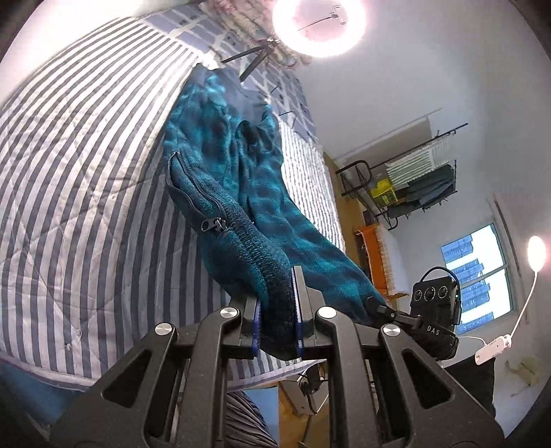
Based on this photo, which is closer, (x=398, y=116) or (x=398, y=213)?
(x=398, y=116)

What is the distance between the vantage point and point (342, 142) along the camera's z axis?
7.517ft

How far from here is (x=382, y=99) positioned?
5.599 ft

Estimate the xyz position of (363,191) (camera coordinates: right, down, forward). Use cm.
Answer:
(107.8, -34.8, 241.8)

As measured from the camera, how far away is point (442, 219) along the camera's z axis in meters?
2.687

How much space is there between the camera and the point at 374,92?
1641 mm

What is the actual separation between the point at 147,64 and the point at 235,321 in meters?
0.517

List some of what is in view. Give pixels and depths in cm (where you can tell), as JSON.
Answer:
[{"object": "blue-and-white striped quilt", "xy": [86, 172]}, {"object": "bright ring light", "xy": [318, 24]}, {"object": "small lamp", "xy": [535, 255]}, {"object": "window", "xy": [475, 272]}, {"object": "teal fleece jacket", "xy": [227, 179], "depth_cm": 31.7}]

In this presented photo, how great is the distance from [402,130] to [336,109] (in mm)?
948

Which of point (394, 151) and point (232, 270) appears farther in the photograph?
point (394, 151)

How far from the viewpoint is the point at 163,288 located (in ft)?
0.705

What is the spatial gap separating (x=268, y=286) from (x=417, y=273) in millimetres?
3590

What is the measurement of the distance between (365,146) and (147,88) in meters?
2.534

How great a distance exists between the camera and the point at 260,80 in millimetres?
746

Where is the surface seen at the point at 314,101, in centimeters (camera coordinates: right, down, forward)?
(36.9, -113.0, 177.6)

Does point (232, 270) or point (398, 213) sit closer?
point (232, 270)

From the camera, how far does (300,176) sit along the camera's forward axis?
66.0 cm

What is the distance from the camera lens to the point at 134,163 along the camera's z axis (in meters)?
0.235
